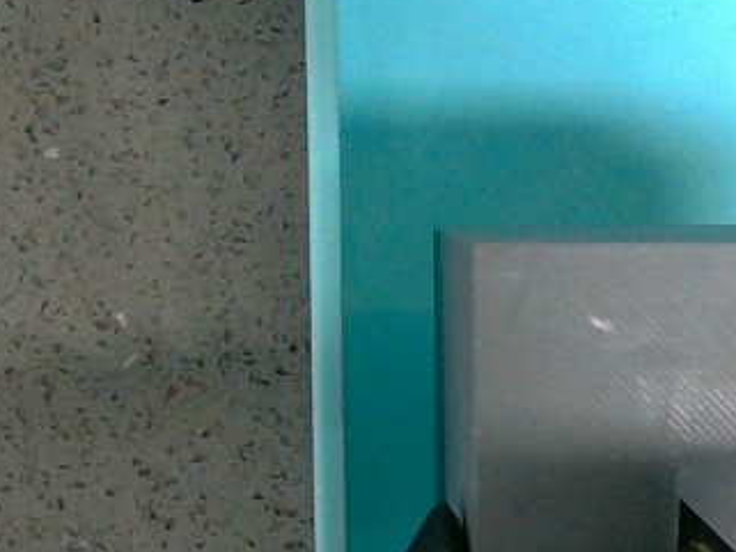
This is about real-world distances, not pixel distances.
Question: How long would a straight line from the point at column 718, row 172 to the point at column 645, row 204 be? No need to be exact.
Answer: 22 millimeters

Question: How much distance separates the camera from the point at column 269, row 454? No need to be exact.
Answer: 216 millimeters

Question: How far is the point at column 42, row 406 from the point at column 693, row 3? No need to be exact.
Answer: 188 millimeters

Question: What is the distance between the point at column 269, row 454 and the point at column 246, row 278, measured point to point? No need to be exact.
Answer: 42 millimeters

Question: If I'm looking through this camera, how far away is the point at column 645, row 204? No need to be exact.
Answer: 226 millimeters

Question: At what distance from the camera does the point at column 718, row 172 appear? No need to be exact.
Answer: 230 millimeters

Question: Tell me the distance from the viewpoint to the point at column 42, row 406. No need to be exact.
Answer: 213 millimeters

